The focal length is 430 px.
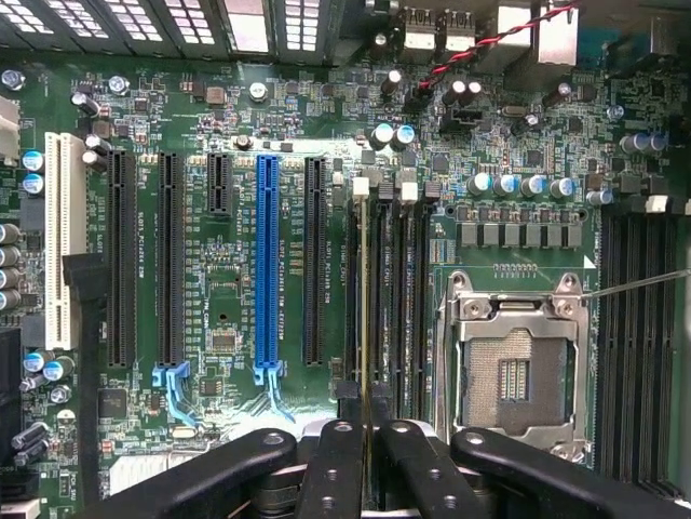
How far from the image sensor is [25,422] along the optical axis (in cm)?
18.1

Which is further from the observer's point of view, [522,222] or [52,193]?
[522,222]

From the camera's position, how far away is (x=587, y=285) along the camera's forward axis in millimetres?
207

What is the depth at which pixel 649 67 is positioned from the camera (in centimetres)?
19.6

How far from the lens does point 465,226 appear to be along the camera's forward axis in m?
0.19

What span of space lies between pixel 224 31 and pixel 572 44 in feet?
0.46

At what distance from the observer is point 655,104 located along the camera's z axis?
209 millimetres

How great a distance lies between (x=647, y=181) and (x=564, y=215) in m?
0.05

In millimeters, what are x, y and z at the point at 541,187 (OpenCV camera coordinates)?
(91, -36, 195)

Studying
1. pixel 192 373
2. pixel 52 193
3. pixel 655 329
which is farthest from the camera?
pixel 655 329

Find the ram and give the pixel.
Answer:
(367, 304)

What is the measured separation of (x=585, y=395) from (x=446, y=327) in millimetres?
88

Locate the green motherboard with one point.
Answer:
[232, 293]

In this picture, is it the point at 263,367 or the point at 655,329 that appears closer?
the point at 263,367

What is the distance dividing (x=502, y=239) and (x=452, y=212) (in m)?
0.03

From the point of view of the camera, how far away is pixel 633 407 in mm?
208

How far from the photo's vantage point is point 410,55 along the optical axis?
0.19 m

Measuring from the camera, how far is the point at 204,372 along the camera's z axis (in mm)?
188

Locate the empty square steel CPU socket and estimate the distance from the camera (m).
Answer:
(518, 369), 0.202 m

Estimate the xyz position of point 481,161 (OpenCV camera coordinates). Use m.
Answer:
(0.064, -0.049, 0.200)
